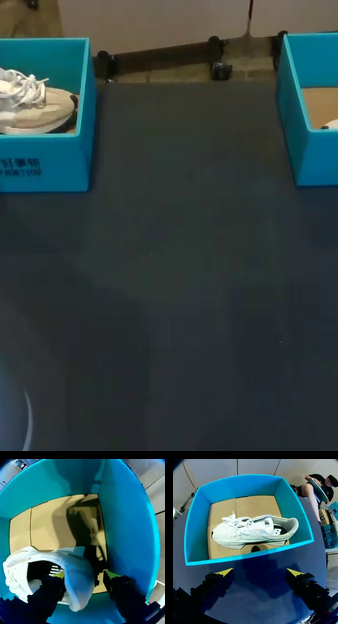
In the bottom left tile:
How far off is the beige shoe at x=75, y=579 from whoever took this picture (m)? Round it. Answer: Approximately 0.06 meters.
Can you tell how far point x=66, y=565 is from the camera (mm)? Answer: Close to 77 millimeters.
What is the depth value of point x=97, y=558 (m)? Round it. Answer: Estimated at 0.17 meters.
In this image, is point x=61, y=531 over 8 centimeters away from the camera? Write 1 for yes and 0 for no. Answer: 1
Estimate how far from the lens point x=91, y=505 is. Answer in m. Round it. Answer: About 0.17 meters.
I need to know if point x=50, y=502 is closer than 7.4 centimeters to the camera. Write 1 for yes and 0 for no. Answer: 0
